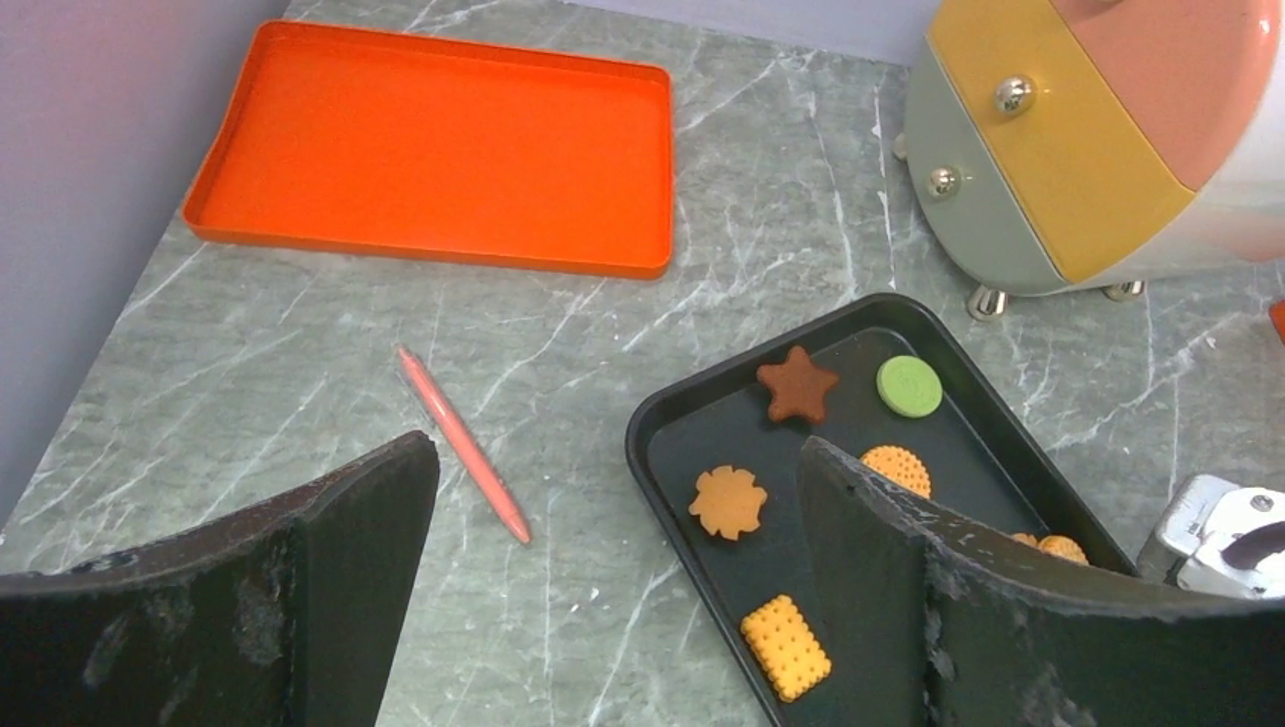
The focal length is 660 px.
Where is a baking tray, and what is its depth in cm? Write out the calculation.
Position in the image: (412, 144)
Edges: (221, 128), (672, 167)
Size in the image = √((672 - 221)² + (167 - 128)²) = 453 px
Actual size ≈ 32.6 cm
Distance from the camera = focal length · actual size / size in the image = 660 · 32.6 / 453 = 47.5 cm
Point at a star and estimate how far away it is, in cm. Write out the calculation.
Position in the image: (796, 379)
Edges: (760, 382), (833, 385)
Size in the image = √((833 - 760)² + (385 - 382)²) = 73 px
Actual size ≈ 4.7 cm
Distance from the camera = focal length · actual size / size in the image = 660 · 4.7 / 73 = 42.5 cm
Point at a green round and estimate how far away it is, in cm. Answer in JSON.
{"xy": [908, 382], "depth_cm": 43.9}
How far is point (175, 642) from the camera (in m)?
0.07
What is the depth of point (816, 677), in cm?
34.8
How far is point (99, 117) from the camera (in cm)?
38.4
